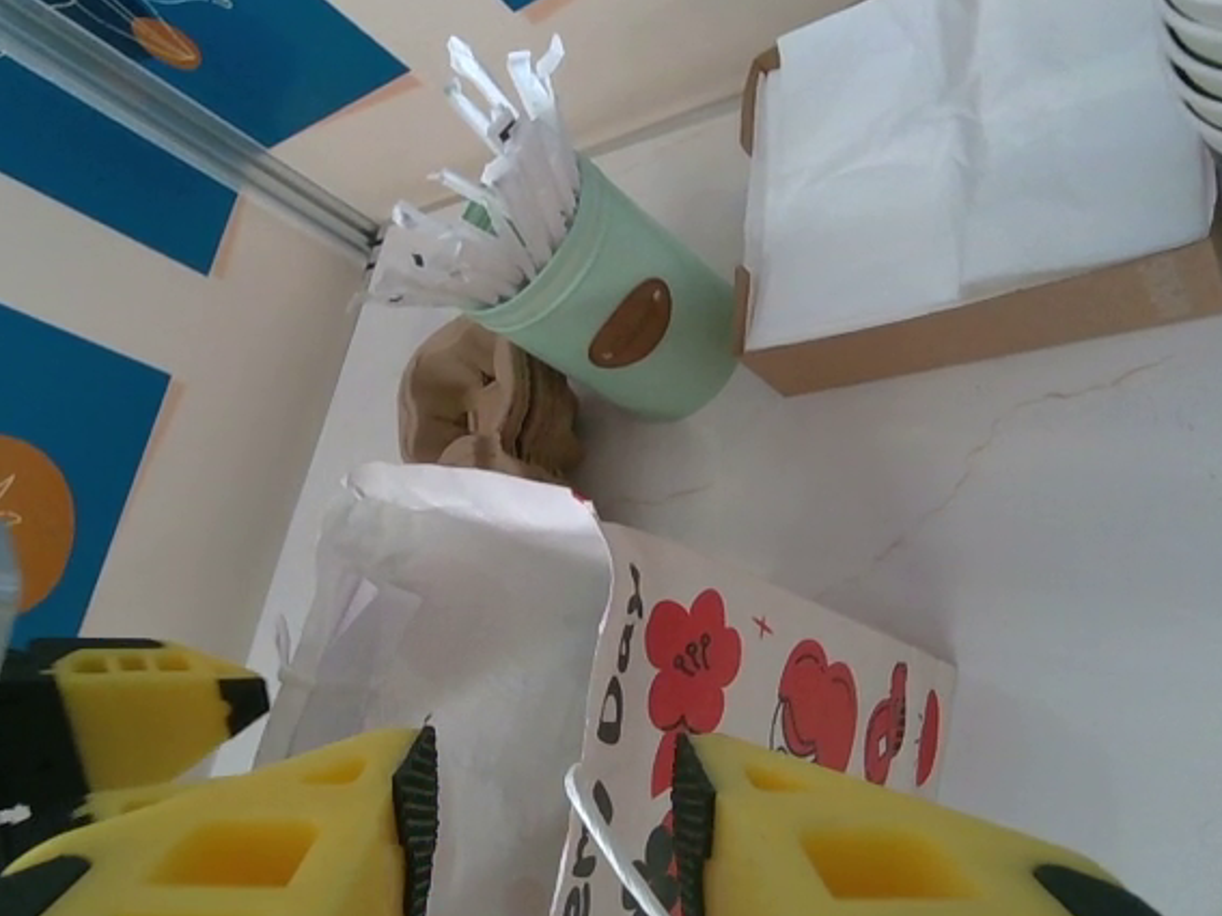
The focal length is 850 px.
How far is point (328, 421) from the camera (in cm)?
84.6
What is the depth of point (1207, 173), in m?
0.327
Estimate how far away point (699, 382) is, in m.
0.508
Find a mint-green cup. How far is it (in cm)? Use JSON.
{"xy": [626, 313], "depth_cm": 45.5}
